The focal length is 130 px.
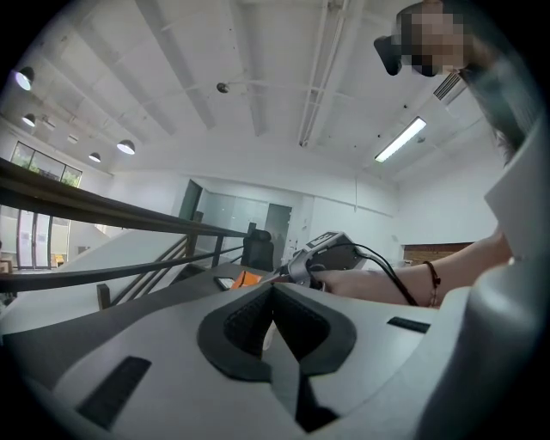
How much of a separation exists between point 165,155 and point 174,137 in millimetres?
722

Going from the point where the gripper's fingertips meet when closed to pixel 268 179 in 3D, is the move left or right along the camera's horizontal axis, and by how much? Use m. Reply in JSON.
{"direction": "left", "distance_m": 0.119}

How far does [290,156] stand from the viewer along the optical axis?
291.1 cm

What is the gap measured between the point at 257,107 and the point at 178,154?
260.4 cm

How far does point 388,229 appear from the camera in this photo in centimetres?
265.6

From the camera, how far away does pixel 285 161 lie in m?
2.894

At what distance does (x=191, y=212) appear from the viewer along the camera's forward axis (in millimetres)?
3998

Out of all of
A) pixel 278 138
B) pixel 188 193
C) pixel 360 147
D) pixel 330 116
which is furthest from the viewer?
pixel 188 193

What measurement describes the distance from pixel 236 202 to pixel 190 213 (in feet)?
5.497

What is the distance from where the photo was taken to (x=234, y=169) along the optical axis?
2.920 meters

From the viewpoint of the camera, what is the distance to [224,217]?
4583mm

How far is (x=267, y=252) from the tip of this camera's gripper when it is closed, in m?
1.649

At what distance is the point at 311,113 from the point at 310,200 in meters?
1.903

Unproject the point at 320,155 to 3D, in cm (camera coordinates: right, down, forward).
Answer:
(114.7, -160.9, 290.2)

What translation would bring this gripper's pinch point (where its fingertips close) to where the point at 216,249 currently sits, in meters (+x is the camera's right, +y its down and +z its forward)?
(-0.528, 0.214, 0.999)

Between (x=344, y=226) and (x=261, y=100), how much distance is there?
127.05 inches

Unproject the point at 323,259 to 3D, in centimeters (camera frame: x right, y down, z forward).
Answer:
(7.9, 6.2, 19.4)

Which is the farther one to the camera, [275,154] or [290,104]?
[275,154]

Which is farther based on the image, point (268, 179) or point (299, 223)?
point (299, 223)

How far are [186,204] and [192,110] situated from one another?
107.40 inches

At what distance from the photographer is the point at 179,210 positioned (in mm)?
3360

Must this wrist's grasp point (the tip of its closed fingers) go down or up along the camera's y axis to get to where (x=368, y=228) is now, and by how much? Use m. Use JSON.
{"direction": "down", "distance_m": 0.132}

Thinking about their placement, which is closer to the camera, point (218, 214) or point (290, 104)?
point (290, 104)

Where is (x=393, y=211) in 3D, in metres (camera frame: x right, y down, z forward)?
(3.108, -0.220, 2.671)

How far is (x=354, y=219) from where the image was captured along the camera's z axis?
8.838 feet

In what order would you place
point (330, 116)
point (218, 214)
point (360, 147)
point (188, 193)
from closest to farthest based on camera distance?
1. point (330, 116)
2. point (360, 147)
3. point (188, 193)
4. point (218, 214)

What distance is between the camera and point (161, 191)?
3099 mm
